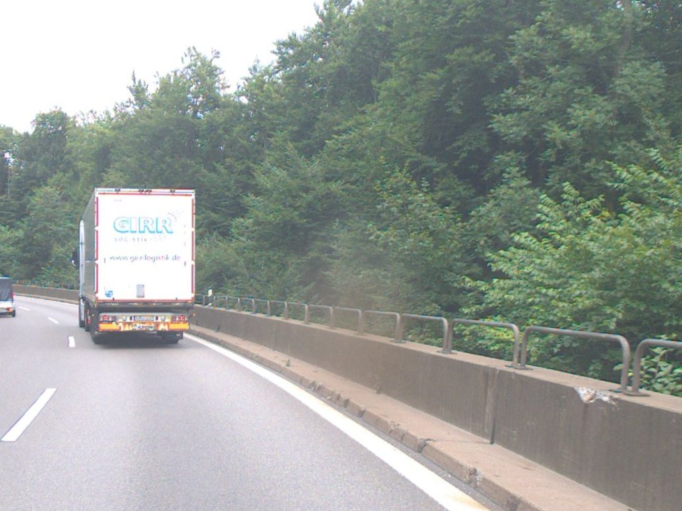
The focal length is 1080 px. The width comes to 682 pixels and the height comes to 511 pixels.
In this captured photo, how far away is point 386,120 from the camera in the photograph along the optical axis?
44.1 metres

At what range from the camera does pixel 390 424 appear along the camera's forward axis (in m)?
12.0

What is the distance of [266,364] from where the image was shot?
21.9 m

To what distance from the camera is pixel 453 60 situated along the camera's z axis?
113 feet

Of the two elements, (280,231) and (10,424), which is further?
(280,231)

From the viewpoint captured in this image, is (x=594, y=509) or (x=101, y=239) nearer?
(x=594, y=509)

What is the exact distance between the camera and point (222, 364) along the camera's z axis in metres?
22.0

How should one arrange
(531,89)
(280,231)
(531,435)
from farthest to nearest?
(280,231), (531,89), (531,435)

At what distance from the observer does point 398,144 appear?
1649 inches

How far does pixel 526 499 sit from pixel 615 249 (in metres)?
12.6

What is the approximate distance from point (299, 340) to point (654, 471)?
51.1 ft

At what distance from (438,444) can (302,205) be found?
51.9 metres

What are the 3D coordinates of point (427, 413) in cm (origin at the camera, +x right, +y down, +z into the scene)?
(100, 175, 1272)

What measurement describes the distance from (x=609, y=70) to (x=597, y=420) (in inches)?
933

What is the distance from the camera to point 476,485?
28.4ft

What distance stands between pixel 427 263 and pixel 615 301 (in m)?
9.84

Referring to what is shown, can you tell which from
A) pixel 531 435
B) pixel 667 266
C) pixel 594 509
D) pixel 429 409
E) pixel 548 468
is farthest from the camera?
pixel 667 266

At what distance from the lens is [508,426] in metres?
10.4

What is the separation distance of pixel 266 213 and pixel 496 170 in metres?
26.2

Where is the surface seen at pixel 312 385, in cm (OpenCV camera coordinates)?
(-45, 196, 1709)

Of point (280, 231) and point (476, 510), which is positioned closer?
point (476, 510)

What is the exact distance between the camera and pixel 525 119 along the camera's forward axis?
31409 mm

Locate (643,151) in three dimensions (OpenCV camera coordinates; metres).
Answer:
(7.48, -2.45, 28.02)
